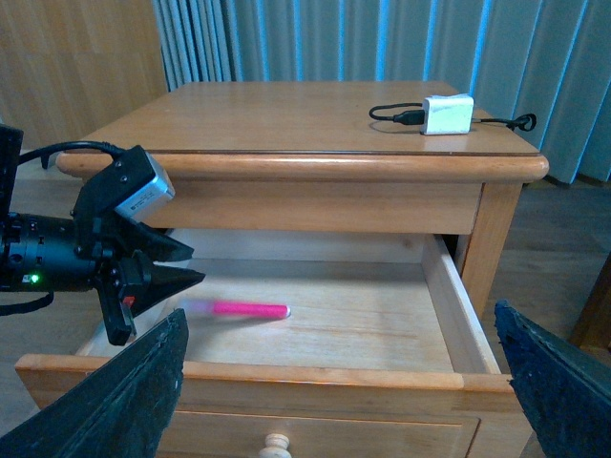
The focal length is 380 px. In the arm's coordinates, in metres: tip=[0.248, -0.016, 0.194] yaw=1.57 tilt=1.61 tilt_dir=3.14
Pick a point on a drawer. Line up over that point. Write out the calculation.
Drawer: at (293, 377)
Going straight down, the gripper lands: below the picture
Offset right in the picture ≈ -0.021 m
Offset up in the picture ≈ 0.101 m
Picture right, in the arm's axes = (cos(yaw), sin(yaw)) = (cos(1.57), sin(1.57)) = (0.001, 1.000)
Picture up, in the arm's axes = (-sin(yaw), cos(yaw)) = (-1.000, 0.001)
Move = offset right * picture right + offset up * picture up = -0.021 * (0.001, 1.000) + 0.101 * (-1.000, 0.001) = (-0.101, -0.021) m
New position = tip + move = (0.248, -0.016) + (-0.101, -0.021) = (0.147, -0.037) m
Length of the move = sqrt((-0.101)^2 + (-0.021)^2) = 0.103 m
Already lined up (within 0.02 m)? 0.103 >= 0.02, so no
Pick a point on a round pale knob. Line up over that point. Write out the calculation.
Round pale knob: at (277, 443)
Going straight down, the gripper lands: below the picture
Offset right in the picture ≈ -0.036 m
Offset up in the picture ≈ 0.096 m
Picture right, in the arm's axes = (cos(yaw), sin(yaw)) = (cos(1.57), sin(1.57)) = (0.001, 1.000)
Picture up, in the arm's axes = (-sin(yaw), cos(yaw)) = (-1.000, 0.001)
Move = offset right * picture right + offset up * picture up = -0.036 * (0.001, 1.000) + 0.096 * (-1.000, 0.001) = (-0.096, -0.036) m
New position = tip + move = (0.248, -0.016) + (-0.096, -0.036) = (0.152, -0.052) m
Length of the move = sqrt((-0.096)^2 + (-0.036)^2) = 0.103 m
Already lined up (within 0.02 m)? 0.103 >= 0.02, so no
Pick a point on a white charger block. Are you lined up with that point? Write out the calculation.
White charger block: at (449, 114)
Going straight down, the gripper lands: below the picture
Offset right in the picture ≈ 0.137 m
Offset up in the picture ≈ 0.318 m
Picture right, in the arm's axes = (cos(yaw), sin(yaw)) = (cos(1.57), sin(1.57)) = (0.001, 1.000)
Picture up, in the arm's axes = (-sin(yaw), cos(yaw)) = (-1.000, 0.001)
Move = offset right * picture right + offset up * picture up = 0.137 * (0.001, 1.000) + 0.318 * (-1.000, 0.001) = (-0.318, 0.137) m
New position = tip + move = (0.248, -0.016) + (-0.318, 0.137) = (-0.070, 0.121) m
Length of the move = sqrt((-0.318)^2 + 0.137^2) = 0.346 m
Lined up (within 0.02 m)? 0.346 >= 0.02, so no
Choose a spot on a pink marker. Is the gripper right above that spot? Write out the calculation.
Pink marker: at (196, 305)
Going straight down, the gripper lands: below the picture
Offset right in the picture ≈ -0.151 m
Offset up in the picture ≈ 0.293 m
Picture right, in the arm's axes = (cos(yaw), sin(yaw)) = (cos(1.57), sin(1.57)) = (0.001, 1.000)
Picture up, in the arm's axes = (-sin(yaw), cos(yaw)) = (-1.000, 0.001)
Move = offset right * picture right + offset up * picture up = -0.151 * (0.001, 1.000) + 0.293 * (-1.000, 0.001) = (-0.293, -0.151) m
New position = tip + move = (0.248, -0.016) + (-0.293, -0.151) = (-0.045, -0.167) m
Length of the move = sqrt((-0.293)^2 + (-0.151)^2) = 0.330 m
Lined up (within 0.02 m)? 0.330 >= 0.02, so no
